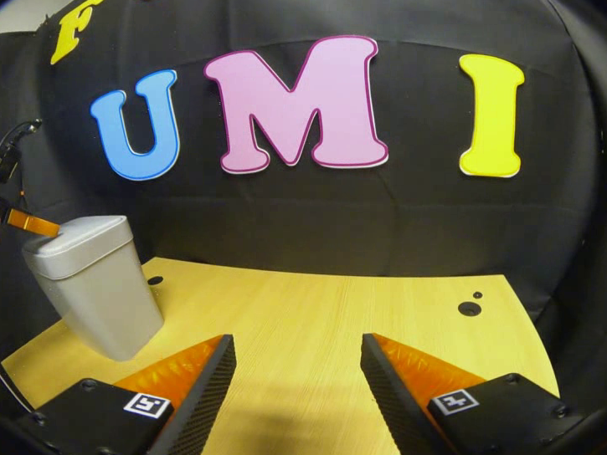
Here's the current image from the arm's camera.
- Please compute the straight-line distance between the spot at [230, 41] and the spot at [379, 355].
[a] 66.0 cm
[b] 41.2 cm
- [a] 66.0 cm
- which one closer to camera, the spot at [411, 342] or the spot at [379, 355]?
[a] the spot at [379, 355]
[b] the spot at [411, 342]
- [a] the spot at [379, 355]
- What's the straight distance from the spot at [107, 341] over to the spot at [297, 111]?
[a] 66.4 cm
[b] 124.2 cm
- [a] 66.4 cm
- In this picture, how far from the camera is the spot at [316, 258]?
[a] 43.9 cm
[b] 28.4 cm
[c] 68.0 cm
- [c] 68.0 cm
- distance from camera to the spot at [297, 111]?
[a] 19.2 cm
[b] 30.8 cm
[c] 79.1 cm
[d] 49.3 cm
- [d] 49.3 cm
- How far are the spot at [411, 342] and the spot at [414, 145] from each other?
[a] 4.7 cm
[b] 20.9 cm
[c] 9.9 cm
[d] 44.2 cm
- [d] 44.2 cm
- Tell me the distance from the viewpoint to the spot at [230, 41].
[a] 44.0 cm
[b] 23.1 cm
[c] 12.2 cm
[d] 6.4 cm
- [a] 44.0 cm
- How far does the camera sit from the spot at [414, 145]?
[a] 95.4 cm
[b] 12.7 cm
[c] 24.8 cm
[d] 48.7 cm
- [d] 48.7 cm
